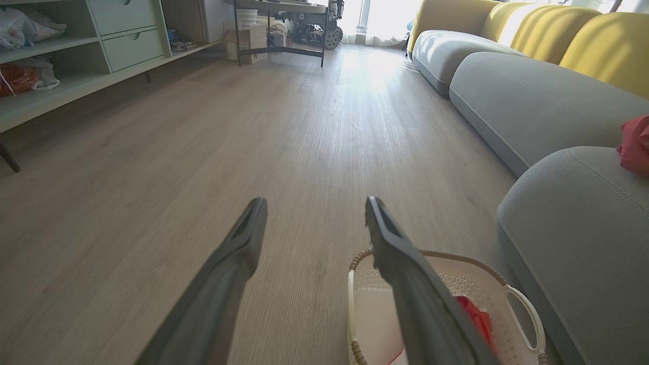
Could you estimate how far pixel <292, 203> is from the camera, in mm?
About 802 mm
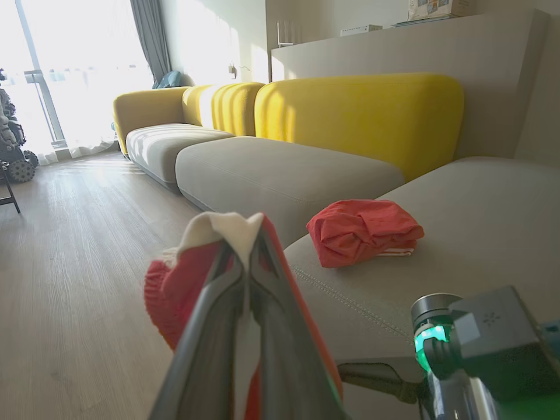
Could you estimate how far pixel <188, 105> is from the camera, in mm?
About 2684 mm
